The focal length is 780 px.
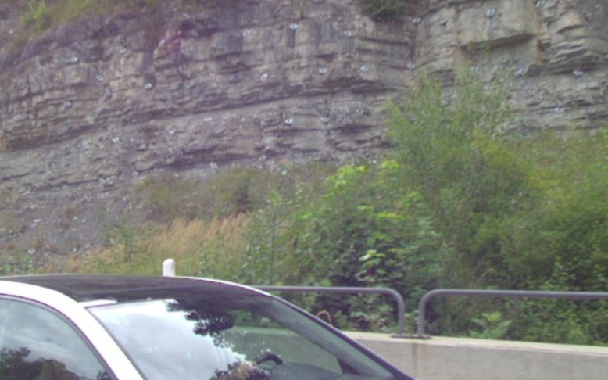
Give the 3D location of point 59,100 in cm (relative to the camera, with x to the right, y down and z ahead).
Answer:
(-989, -350, 3100)

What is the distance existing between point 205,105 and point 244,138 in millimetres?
2404

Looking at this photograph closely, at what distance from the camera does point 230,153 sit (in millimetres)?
28245

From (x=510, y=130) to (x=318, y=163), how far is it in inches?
625

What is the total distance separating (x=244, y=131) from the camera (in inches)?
1126

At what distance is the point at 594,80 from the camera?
28346 millimetres

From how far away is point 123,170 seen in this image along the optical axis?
96.3ft

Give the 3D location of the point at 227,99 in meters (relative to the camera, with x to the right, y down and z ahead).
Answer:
(-2.93, -3.28, 29.53)

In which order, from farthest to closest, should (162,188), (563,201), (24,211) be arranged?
1. (24,211)
2. (162,188)
3. (563,201)

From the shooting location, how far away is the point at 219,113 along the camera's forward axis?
1174 inches

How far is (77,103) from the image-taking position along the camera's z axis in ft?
102

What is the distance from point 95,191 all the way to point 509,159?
2066 cm

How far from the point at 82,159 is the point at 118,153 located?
1.78m

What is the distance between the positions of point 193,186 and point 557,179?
18.7 metres

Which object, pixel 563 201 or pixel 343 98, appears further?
pixel 343 98

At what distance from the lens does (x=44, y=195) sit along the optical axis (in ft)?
101

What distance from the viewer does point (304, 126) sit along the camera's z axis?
28.5m

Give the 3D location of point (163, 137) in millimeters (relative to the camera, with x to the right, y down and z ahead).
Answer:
(-5366, -1939, 29467)

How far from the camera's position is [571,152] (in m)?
12.5

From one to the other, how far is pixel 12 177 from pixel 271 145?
1131 cm

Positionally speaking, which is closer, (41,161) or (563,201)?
(563,201)

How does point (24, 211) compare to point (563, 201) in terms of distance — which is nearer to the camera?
point (563, 201)

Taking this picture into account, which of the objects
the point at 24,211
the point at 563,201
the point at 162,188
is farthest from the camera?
the point at 24,211
